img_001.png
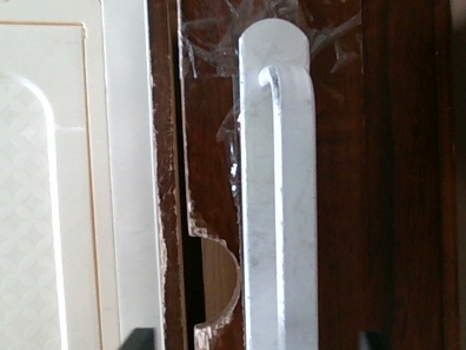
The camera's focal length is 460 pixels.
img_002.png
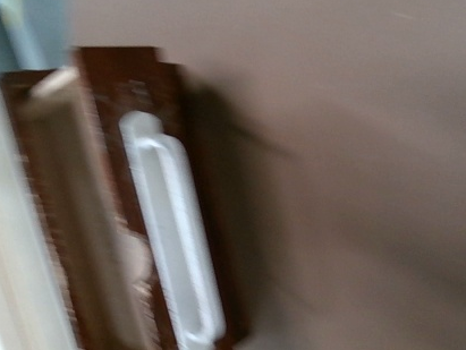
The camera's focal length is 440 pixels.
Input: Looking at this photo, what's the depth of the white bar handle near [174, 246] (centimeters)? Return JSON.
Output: {"value_cm": 35.4}
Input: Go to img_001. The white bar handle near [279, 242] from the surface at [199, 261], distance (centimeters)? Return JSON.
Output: {"value_cm": 14.9}
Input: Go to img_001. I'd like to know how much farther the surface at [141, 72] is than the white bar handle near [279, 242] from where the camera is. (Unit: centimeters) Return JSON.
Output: {"value_cm": 14.1}
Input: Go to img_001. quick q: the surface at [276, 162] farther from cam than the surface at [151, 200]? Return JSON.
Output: {"value": false}
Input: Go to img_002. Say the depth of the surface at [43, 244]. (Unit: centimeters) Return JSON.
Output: {"value_cm": 39.3}
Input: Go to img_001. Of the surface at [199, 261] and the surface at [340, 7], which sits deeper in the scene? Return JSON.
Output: {"value": "surface at [199, 261]"}
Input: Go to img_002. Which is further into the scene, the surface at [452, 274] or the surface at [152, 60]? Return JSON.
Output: {"value": "surface at [152, 60]"}
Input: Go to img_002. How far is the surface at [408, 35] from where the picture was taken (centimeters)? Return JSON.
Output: {"value_cm": 34.1}
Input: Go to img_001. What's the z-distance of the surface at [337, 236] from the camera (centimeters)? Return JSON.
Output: {"value_cm": 20.7}
